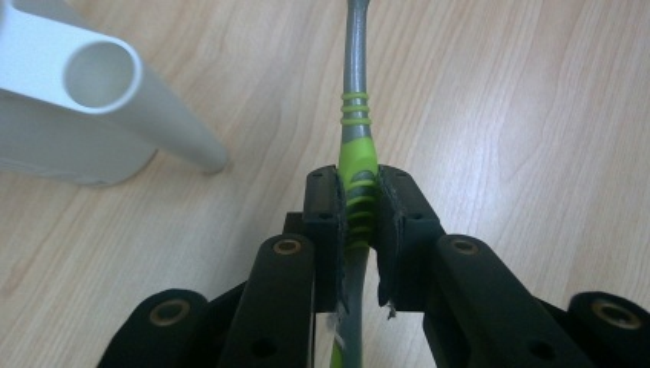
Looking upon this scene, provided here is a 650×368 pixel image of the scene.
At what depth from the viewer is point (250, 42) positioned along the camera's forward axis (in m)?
0.197

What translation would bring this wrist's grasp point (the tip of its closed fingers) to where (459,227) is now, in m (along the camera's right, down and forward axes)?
(0.061, 0.017, 0.063)

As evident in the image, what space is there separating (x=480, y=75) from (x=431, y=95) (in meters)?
0.032

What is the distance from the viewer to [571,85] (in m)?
0.189

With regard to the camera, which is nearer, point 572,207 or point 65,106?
point 65,106

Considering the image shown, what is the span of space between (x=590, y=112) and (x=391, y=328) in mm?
164

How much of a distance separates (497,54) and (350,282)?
0.552 ft

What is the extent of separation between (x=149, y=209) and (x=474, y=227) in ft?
0.575

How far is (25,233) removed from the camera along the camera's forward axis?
0.589 ft

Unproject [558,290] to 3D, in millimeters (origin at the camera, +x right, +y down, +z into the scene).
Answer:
(121, 55, 169)

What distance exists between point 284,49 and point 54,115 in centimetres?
12.1

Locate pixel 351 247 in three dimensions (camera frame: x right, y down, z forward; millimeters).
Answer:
(9, 19, 100)

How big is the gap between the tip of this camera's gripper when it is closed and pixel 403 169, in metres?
0.078

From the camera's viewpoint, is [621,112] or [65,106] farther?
[621,112]

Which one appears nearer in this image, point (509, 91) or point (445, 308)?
point (445, 308)

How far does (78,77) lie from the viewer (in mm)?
93

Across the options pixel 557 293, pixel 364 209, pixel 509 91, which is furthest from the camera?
pixel 509 91

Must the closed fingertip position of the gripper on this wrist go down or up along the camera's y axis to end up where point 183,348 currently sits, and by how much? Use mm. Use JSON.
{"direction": "down", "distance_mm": 19}

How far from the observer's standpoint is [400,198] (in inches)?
3.37

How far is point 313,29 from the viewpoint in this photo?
0.643ft

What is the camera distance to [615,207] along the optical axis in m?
0.176

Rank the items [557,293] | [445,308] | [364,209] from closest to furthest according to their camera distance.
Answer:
1. [445,308]
2. [364,209]
3. [557,293]

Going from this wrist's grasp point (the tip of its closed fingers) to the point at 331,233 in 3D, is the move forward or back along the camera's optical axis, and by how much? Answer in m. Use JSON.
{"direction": "back", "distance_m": 0.034}

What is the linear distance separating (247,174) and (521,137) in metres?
0.154

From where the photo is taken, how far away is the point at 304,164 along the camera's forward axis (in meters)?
0.183

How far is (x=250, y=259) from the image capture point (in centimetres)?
17.5

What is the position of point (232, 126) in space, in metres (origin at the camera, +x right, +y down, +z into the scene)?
(-0.052, -0.032, 0.188)
